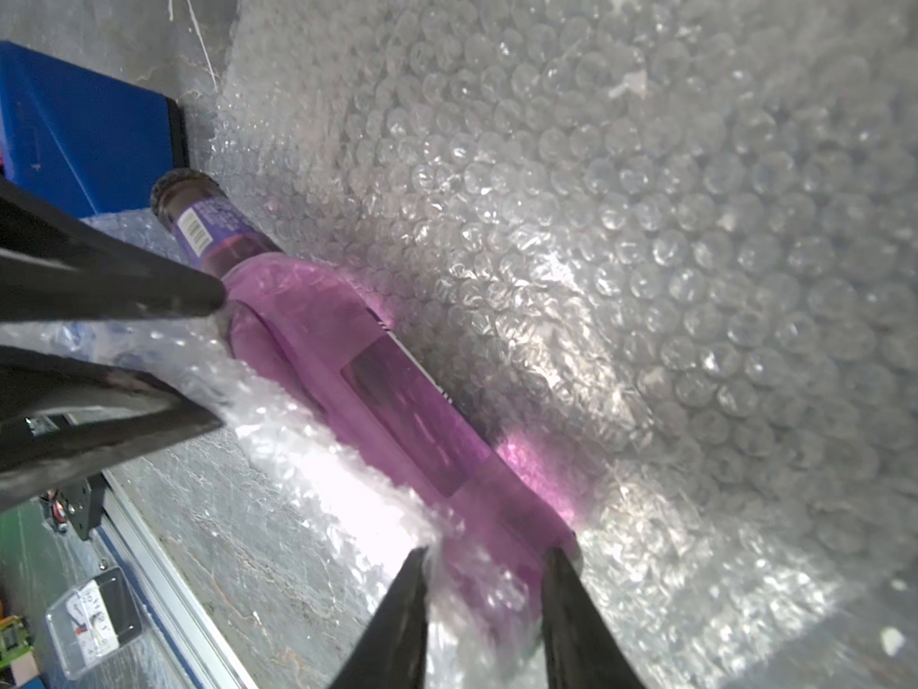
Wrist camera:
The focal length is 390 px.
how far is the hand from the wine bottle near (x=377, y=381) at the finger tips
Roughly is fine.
3 in.
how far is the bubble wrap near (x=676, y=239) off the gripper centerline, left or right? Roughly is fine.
Right 2 in.
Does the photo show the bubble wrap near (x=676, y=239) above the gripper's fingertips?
Yes.
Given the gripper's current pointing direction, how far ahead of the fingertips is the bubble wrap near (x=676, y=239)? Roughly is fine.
2 in.
